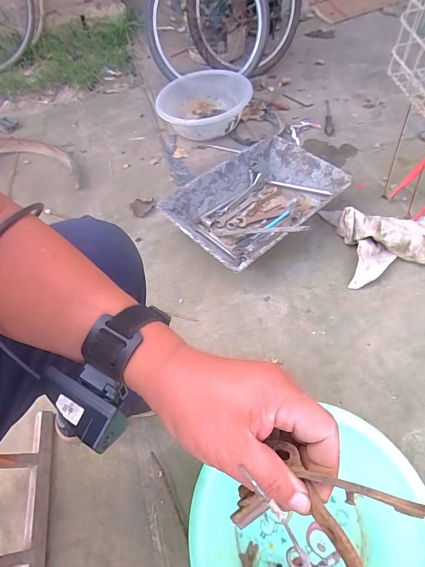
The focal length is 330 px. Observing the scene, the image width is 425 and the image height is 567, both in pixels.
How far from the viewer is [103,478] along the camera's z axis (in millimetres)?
636

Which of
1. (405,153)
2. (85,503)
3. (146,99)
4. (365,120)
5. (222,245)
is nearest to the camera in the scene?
(85,503)

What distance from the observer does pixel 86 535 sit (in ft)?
1.918

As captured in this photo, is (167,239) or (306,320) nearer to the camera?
(306,320)

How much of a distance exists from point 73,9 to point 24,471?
2.116 metres

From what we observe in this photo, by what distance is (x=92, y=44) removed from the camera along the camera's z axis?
1.672 m

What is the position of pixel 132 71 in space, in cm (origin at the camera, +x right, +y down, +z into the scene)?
(-38.7, -102.3, 160.1)

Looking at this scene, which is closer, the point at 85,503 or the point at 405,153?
the point at 85,503

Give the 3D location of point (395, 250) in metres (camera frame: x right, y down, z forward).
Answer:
(0.457, -0.082, 0.828)

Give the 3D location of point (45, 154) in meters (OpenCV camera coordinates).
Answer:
(-0.611, -0.473, 1.214)

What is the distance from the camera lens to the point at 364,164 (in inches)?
40.79

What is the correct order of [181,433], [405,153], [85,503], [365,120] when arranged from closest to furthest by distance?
[181,433] < [85,503] < [405,153] < [365,120]

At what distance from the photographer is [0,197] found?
11.28 inches

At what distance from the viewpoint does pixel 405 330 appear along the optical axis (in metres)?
0.753

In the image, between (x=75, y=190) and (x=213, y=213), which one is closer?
(x=213, y=213)

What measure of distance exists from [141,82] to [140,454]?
5.053 feet

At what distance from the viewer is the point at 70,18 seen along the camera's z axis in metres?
1.701

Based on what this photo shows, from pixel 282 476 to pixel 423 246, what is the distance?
0.786 m

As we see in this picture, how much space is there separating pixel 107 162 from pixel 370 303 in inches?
38.20

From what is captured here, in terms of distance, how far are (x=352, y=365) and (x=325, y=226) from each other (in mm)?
403

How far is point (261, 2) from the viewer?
1230 millimetres

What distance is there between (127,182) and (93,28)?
1085 mm

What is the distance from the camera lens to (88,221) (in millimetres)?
394
